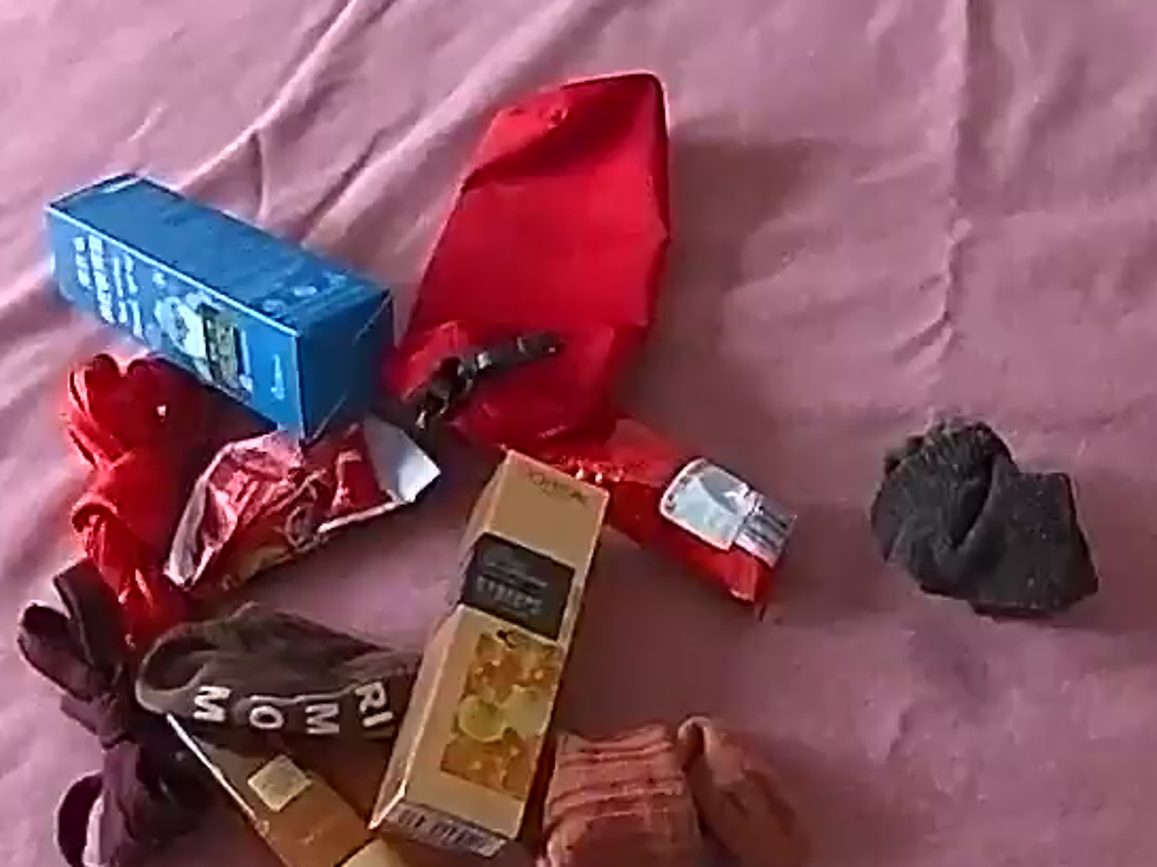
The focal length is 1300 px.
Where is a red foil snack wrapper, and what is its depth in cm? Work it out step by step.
Pixel: (672, 503)
Endpoints: (569, 441), (779, 561)
Apparent size = sqrt((779 - 569)**2 + (561 - 441)**2) = 242 px
Real size ~ 8.5 cm
Distance = focal length * real size / apparent size = 1300 * 8.5 / 242 = 45.7 cm
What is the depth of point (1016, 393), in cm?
46.1
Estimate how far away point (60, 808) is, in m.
0.41
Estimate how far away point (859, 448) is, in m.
0.46
